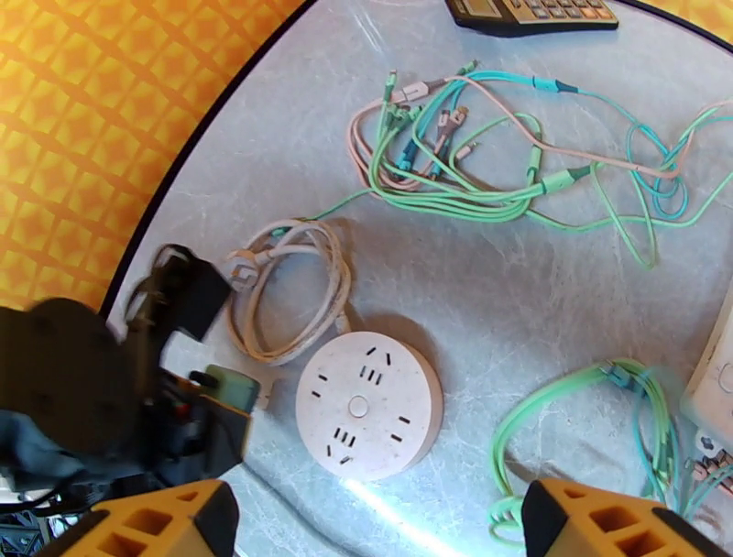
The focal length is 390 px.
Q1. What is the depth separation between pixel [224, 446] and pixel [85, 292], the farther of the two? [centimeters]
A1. Approximately 23.4 centimetres.

